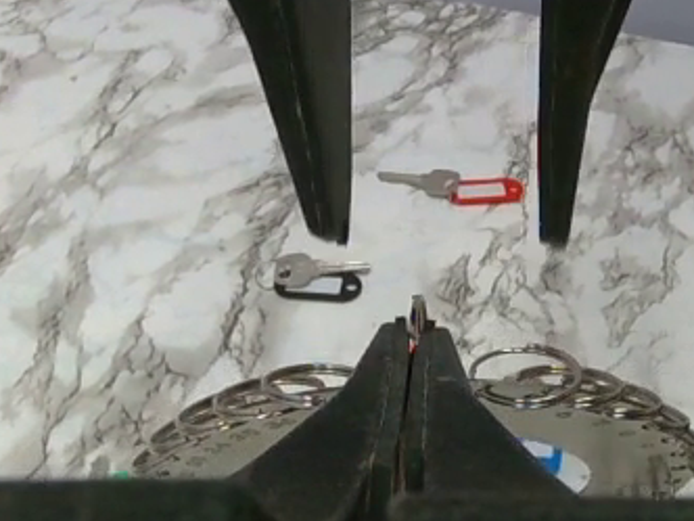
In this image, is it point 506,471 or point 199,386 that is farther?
point 199,386

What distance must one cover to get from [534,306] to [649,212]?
0.365 feet

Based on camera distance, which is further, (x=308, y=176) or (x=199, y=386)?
(x=199, y=386)

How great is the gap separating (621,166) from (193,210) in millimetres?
274

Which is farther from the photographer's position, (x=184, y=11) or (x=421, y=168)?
(x=184, y=11)

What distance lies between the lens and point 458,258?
47.0 centimetres

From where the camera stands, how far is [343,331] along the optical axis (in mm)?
436

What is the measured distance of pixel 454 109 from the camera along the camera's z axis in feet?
1.886

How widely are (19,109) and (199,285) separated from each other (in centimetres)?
23.2

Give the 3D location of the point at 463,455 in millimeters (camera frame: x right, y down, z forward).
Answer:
(13, 21, 87)

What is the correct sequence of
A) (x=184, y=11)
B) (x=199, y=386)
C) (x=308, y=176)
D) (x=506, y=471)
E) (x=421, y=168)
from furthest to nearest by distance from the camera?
(x=184, y=11) → (x=421, y=168) → (x=199, y=386) → (x=308, y=176) → (x=506, y=471)

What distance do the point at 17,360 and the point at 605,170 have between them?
0.361 metres

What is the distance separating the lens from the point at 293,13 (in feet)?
0.417

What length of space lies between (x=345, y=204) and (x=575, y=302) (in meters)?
0.313

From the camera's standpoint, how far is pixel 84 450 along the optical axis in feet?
1.293

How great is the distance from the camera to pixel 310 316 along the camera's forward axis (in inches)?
17.51

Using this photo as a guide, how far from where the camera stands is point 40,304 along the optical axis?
464mm

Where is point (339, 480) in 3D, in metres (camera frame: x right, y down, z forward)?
(-0.001, 0.022, 0.081)

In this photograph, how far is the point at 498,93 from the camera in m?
0.588

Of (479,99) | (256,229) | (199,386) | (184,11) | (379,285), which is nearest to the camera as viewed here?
(199,386)

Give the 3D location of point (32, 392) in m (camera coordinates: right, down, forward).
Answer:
(-0.152, 0.064, 0.420)

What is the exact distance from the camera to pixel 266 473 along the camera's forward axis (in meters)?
0.084

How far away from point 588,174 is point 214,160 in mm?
244
